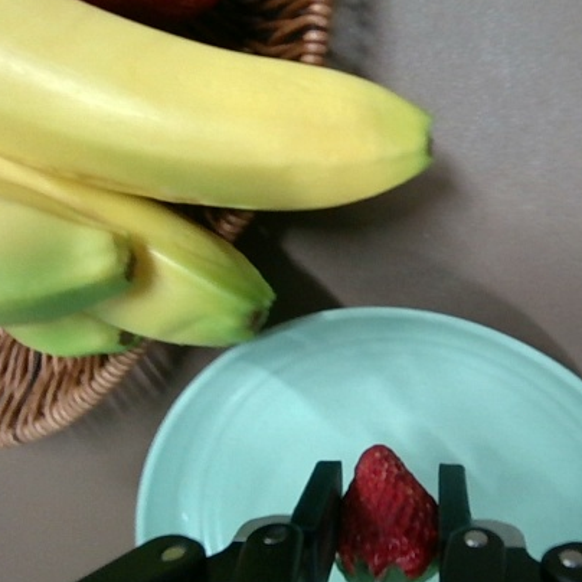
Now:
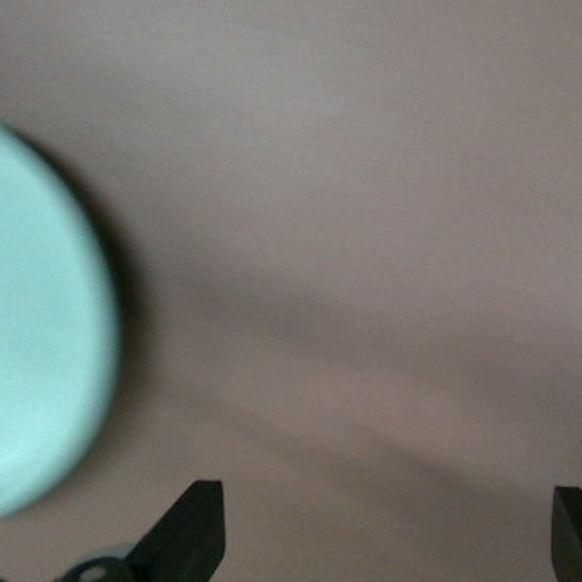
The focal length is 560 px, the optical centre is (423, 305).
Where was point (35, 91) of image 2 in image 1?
out of view
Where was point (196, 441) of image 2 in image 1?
out of view
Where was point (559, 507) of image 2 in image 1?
on the gripper
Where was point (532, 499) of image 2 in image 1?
out of view
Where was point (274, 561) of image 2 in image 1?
out of view
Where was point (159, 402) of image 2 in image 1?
out of view
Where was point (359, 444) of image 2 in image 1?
out of view
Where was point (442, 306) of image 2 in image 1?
out of view
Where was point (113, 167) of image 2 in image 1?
out of view
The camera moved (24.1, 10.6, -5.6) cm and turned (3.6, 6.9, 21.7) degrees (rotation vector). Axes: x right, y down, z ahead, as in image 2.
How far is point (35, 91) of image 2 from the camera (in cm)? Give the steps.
Match in image 1: out of view, so can't triangulate
Depth by eye ≈ 25.2 cm
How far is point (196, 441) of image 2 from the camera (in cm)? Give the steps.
Match in image 1: out of view, so can't triangulate
Depth by eye ≈ 27.3 cm
